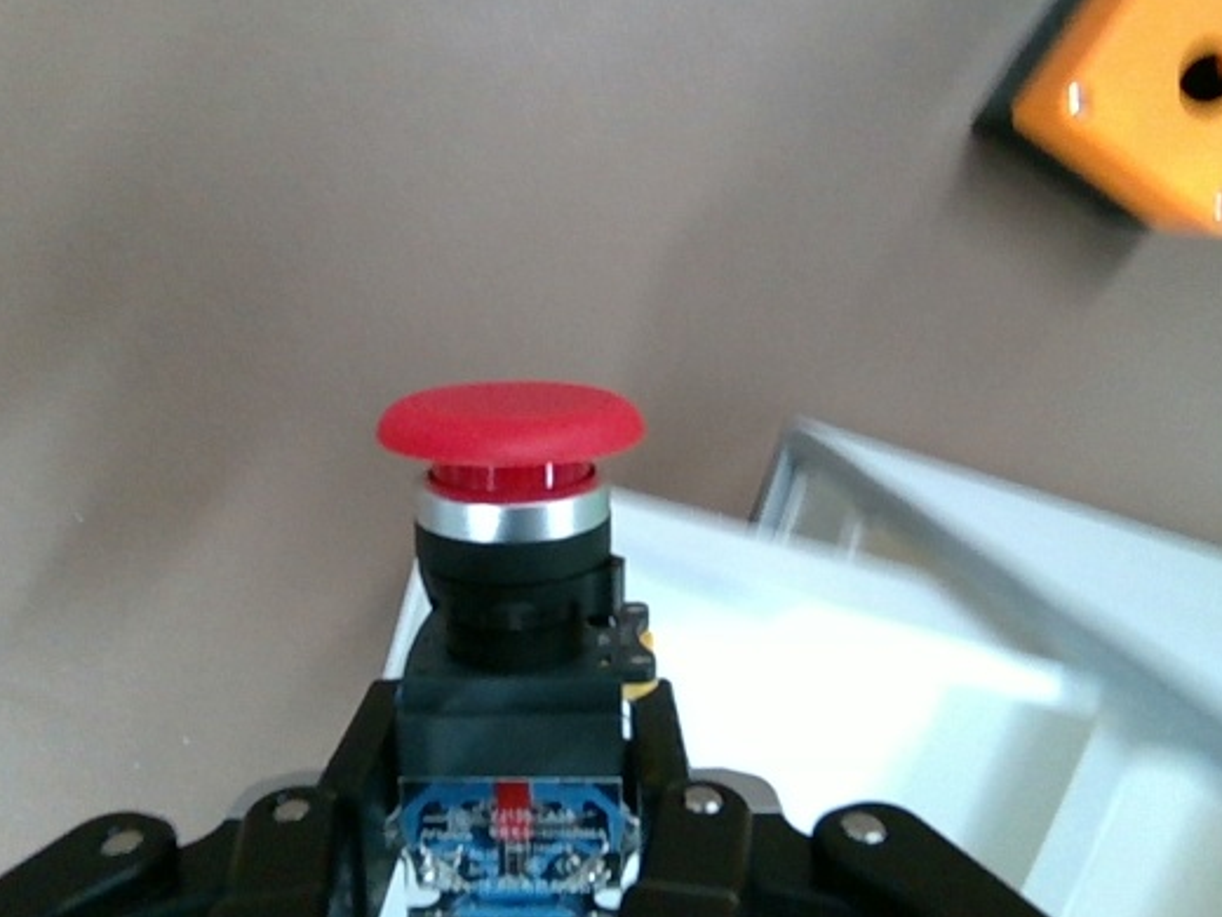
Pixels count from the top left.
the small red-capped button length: 4 cm
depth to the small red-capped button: 13 cm
